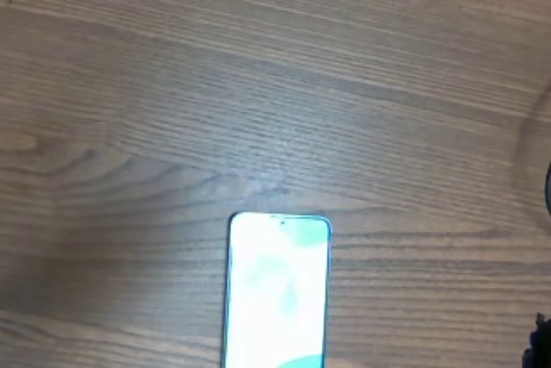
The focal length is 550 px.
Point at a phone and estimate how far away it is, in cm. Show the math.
Position in the image: (280, 243)
Endpoints: (226, 321), (324, 326)
Span in pixels = √((324 − 226)² + (326 − 321)²) = 98 px
Real span ≈ 7.3 cm
Distance = focal length × real span / span in pixels = 550 × 7.3 / 98 = 41.0 cm
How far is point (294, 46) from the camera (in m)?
0.423
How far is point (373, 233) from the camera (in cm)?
42.5
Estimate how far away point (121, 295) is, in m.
0.392
